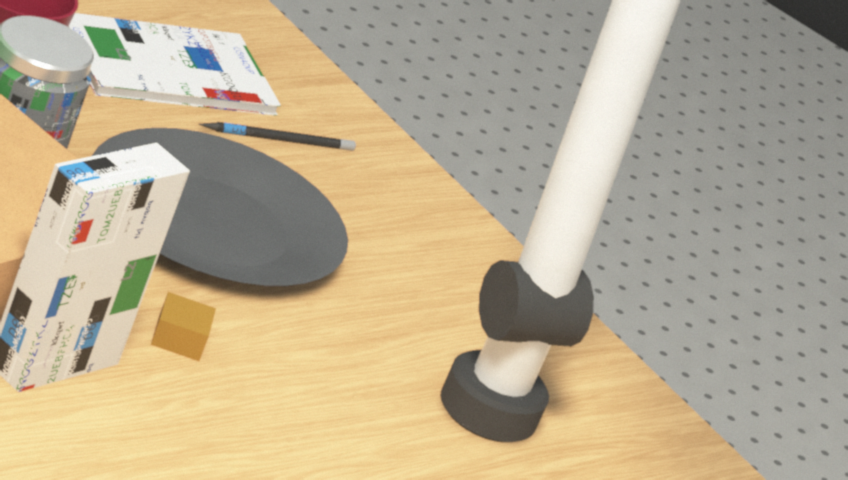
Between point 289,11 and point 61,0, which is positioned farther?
point 289,11

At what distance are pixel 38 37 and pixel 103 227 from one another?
0.290 meters

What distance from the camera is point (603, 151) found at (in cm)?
227.1

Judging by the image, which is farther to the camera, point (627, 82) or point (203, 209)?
point (203, 209)

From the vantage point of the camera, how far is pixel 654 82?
491.9cm

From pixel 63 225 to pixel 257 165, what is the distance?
0.441m

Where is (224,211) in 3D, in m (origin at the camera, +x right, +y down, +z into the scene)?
(-0.161, -0.023, 2.506)

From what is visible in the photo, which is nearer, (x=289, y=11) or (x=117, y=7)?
(x=117, y=7)

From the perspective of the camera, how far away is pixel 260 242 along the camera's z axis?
2485 mm

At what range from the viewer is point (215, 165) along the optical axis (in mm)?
2552

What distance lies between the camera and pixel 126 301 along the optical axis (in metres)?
2.233

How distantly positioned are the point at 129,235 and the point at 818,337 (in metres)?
2.350

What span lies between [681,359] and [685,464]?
5.843ft

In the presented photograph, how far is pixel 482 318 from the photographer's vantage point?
2350 mm

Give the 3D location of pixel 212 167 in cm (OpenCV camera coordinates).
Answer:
(-17.4, -6.0, 254.9)

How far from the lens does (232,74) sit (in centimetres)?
269.2

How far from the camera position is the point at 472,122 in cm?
458.2
